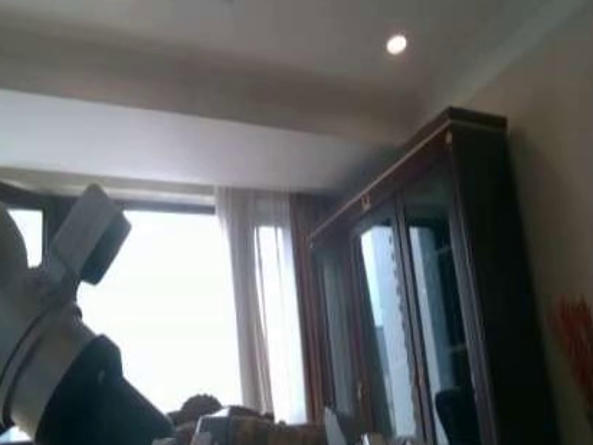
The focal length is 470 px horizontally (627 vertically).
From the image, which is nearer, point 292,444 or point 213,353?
point 292,444

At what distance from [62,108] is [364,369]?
84.20 inches

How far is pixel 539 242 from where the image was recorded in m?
2.489

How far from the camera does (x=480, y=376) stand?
2.256 meters

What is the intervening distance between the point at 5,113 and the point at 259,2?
1.404 meters

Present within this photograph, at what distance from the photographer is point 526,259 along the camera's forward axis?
252.0 centimetres

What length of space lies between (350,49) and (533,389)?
5.470ft

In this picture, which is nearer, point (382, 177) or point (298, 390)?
point (382, 177)

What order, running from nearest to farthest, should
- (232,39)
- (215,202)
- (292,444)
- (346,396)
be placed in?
(292,444) < (232,39) < (346,396) < (215,202)

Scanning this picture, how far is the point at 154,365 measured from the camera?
3333 millimetres

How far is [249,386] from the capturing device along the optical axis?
3386mm

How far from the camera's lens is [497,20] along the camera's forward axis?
2.743 meters

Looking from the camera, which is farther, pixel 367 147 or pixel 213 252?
pixel 213 252

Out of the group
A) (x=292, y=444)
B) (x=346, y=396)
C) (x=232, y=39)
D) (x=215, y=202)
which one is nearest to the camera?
(x=292, y=444)

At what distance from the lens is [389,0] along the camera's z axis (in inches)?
100.27

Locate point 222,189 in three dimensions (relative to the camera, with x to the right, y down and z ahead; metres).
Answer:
(-0.587, -0.190, 3.681)

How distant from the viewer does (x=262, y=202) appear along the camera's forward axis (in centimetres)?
381.8

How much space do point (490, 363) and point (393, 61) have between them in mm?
1465

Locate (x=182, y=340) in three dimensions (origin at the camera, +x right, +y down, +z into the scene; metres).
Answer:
(-0.872, 0.675, 3.467)

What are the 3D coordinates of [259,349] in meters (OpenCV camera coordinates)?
(-0.278, 0.718, 3.479)

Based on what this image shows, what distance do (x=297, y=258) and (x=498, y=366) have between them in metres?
1.804

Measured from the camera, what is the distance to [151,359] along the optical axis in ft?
10.934

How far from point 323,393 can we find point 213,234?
1.289m
